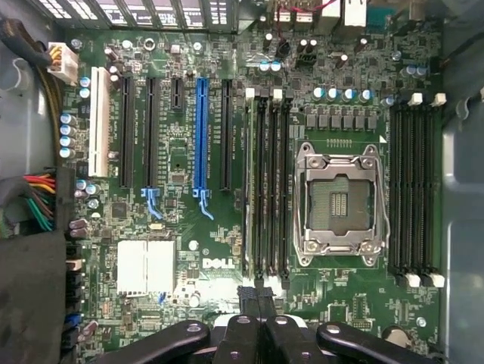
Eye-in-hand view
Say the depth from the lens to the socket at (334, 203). 24.9 cm
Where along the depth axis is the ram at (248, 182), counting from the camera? 24.5 cm
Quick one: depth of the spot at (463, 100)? 23.5 cm
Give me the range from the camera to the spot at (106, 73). 23.6 cm
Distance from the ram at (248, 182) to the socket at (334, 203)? 7.4 cm
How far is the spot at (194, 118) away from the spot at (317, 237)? 14.2 cm
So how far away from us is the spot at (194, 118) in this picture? 24.9 cm
